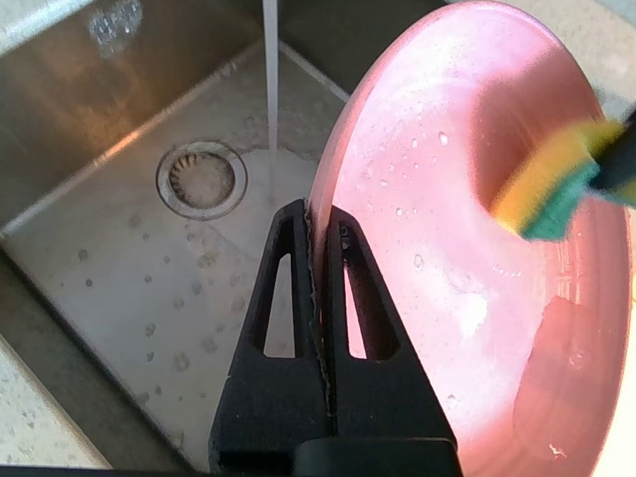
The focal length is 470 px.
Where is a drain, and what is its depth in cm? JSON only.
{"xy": [201, 177], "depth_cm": 62.5}
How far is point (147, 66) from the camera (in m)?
0.560
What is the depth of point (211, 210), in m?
0.605
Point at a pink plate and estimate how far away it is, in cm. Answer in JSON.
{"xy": [515, 305], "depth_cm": 22.6}
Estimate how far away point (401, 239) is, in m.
0.189
